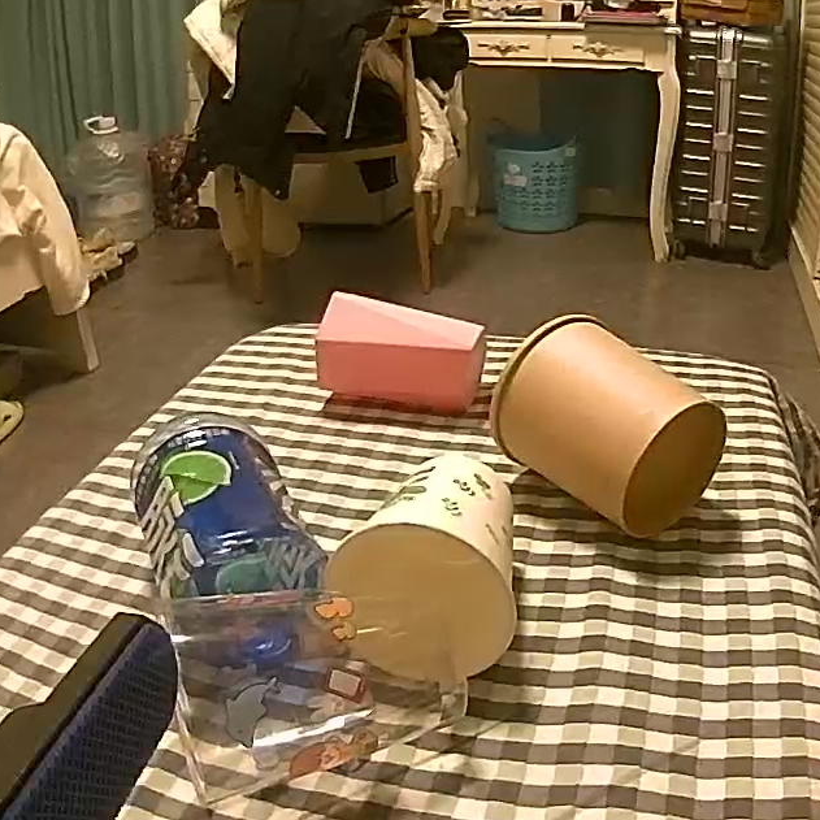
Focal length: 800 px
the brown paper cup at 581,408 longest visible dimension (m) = 0.113
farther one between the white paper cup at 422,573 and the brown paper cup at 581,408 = brown paper cup
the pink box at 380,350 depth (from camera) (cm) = 46.9
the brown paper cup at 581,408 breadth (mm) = 70
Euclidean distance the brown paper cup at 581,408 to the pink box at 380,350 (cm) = 15.7
